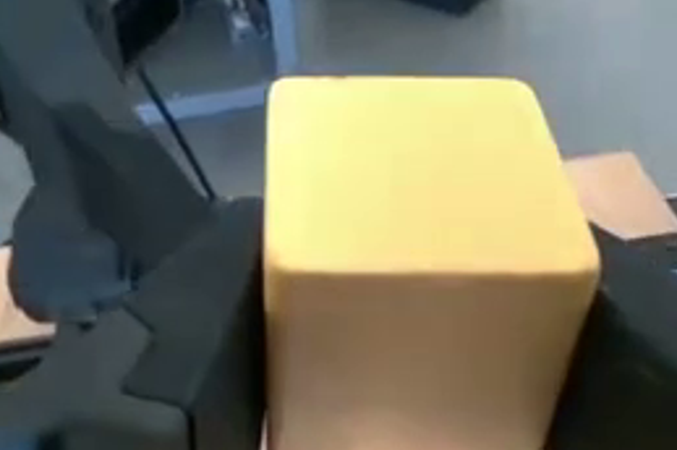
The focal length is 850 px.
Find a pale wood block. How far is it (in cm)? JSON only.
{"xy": [429, 252], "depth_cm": 7.5}
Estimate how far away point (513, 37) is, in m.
2.44
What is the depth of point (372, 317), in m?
0.08
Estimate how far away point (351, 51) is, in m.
2.49
